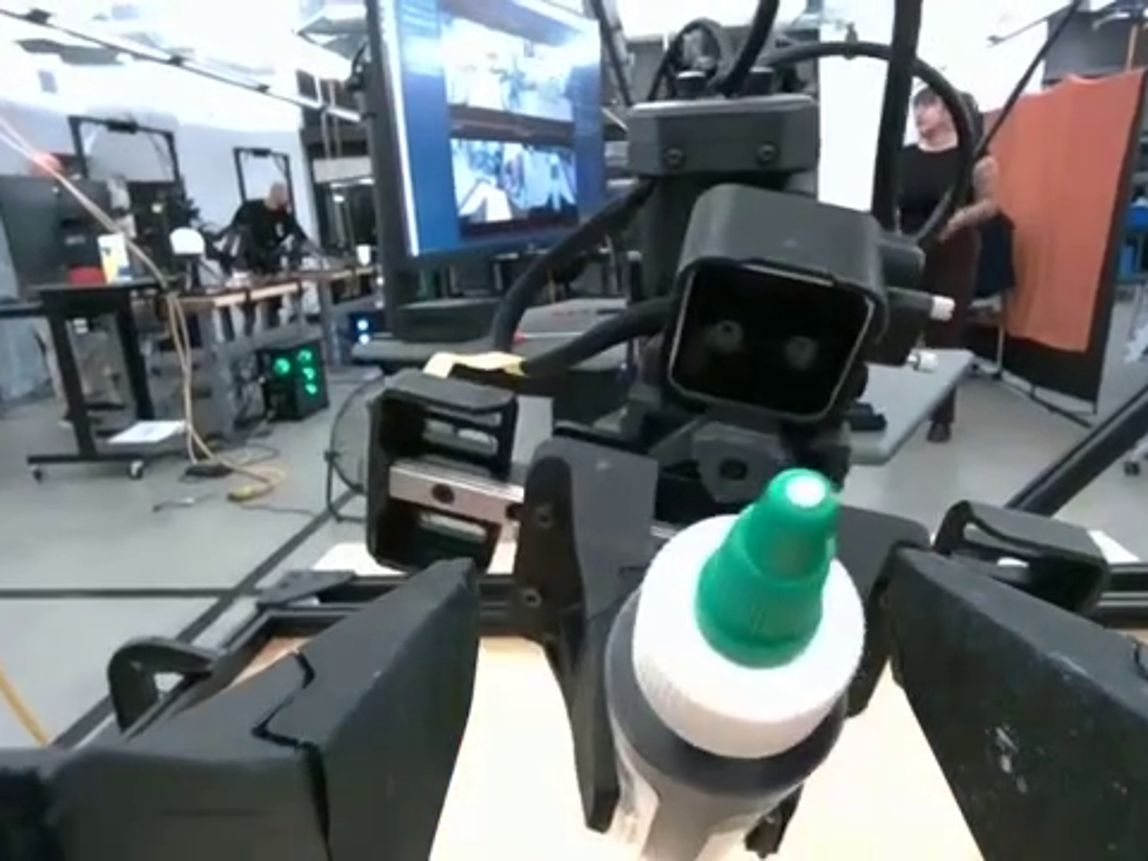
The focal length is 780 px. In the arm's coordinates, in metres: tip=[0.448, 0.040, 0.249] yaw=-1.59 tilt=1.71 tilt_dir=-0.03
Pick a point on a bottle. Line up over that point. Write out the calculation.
Bottle: pixel (747, 646)
Spot straight below the gripper: (678, 572)
Error right in the image ~ 0.008 m
Error up in the image ~ -0.013 m
Image right, in the arm's axes = (cos(yaw), sin(yaw)) = (cos(-1.59), sin(-1.59)) = (-0.019, -1.000)
Image up, in the arm's axes = (-sin(yaw), cos(yaw)) = (1.000, -0.019)
Move = error right * image right + error up * image up = 0.008 * (-0.019, -1.000) + (-0.013) * (1.000, -0.019) = (-0.013, -0.008) m
New position = tip + move = (0.448, 0.040) + (-0.013, -0.008) = (0.435, 0.032) m
Distance to move = sqrt((-0.013)**2 + (-0.008)**2) = 0.015 m
Lined up already (within 0.02 m)? 0.015 < 0.02, so yes
